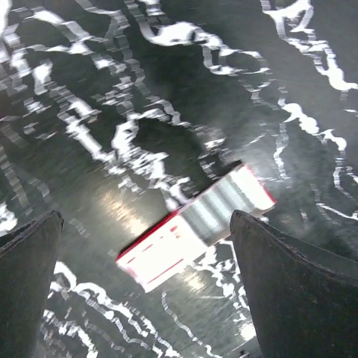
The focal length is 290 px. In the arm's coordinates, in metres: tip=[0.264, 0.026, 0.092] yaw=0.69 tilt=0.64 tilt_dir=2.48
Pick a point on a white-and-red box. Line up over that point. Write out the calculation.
White-and-red box: at (196, 227)
Where the gripper would land: (165, 180)
Gap right in the image ≈ 0.025 m
Gap up in the image ≈ -0.037 m
Image right, in the arm's axes = (cos(yaw), sin(yaw)) = (cos(0.69), sin(0.69)) = (0.771, 0.637)
Image up, in the arm's axes = (-sin(yaw), cos(yaw)) = (-0.637, 0.771)
Move = gap right × image right + gap up × image up = 0.025 × (0.771, 0.637) + (-0.037) × (-0.637, 0.771) = (0.043, -0.013) m
Target = tip + move = (0.264, 0.026) + (0.043, -0.013) = (0.307, 0.013) m
Distance to move = √(0.043² + (-0.013)²) = 0.045 m
Lined up before moving (within 0.02 m)? 0.045 ≥ 0.02, so no
